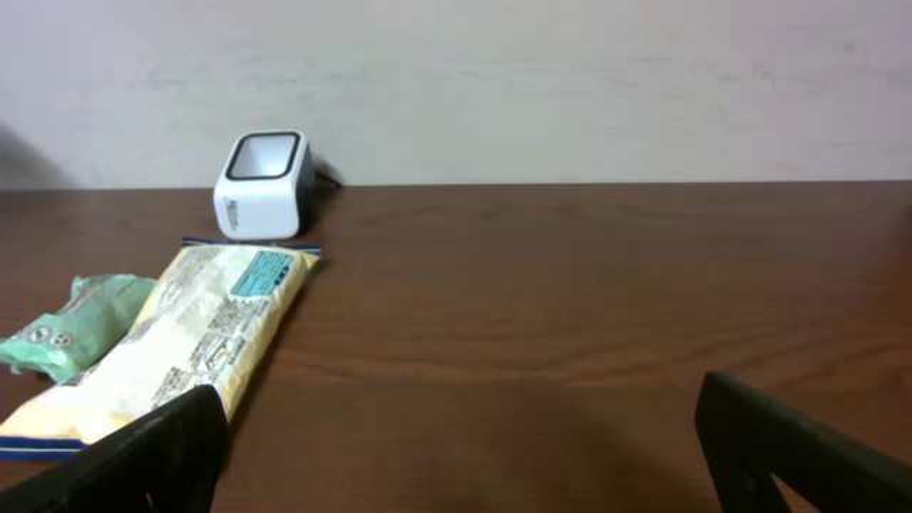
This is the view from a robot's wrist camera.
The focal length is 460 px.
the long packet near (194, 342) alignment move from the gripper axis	Left: 180 mm, down: 117 mm.
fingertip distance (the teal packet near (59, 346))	355 mm.
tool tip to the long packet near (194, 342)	288 mm.
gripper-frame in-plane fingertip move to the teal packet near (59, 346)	Left: 275 mm, down: 120 mm.
